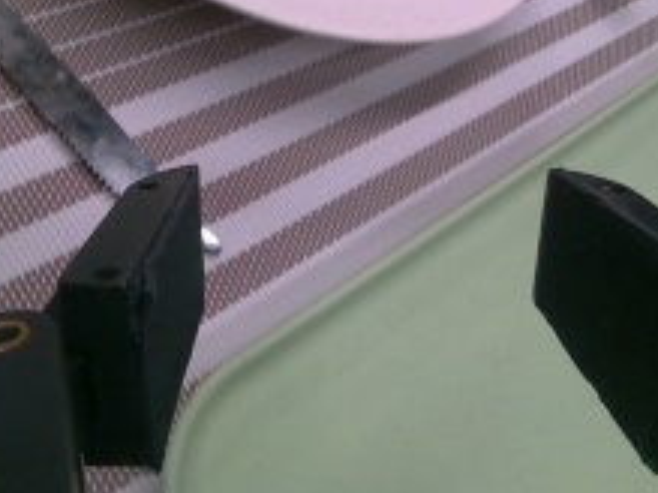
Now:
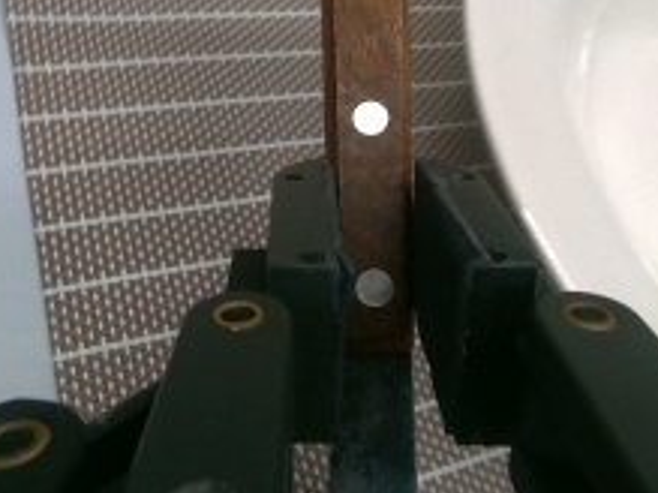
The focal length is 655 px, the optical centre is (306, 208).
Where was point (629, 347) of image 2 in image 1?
on the gripper
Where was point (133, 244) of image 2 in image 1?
out of view
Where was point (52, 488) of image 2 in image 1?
on the gripper
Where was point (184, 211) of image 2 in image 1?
out of view
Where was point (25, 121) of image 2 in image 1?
out of view
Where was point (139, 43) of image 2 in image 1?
out of view
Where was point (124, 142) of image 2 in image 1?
out of view
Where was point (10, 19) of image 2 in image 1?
out of view
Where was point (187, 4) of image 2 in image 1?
out of view
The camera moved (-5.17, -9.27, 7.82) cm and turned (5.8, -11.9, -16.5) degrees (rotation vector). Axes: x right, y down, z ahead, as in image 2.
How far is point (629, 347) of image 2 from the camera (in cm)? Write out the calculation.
Same point in image 1: it moves with the camera, so can't triangulate
Depth: about 6.8 cm
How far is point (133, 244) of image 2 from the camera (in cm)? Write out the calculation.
Same point in image 1: out of view, so can't triangulate
Depth: about 13.2 cm
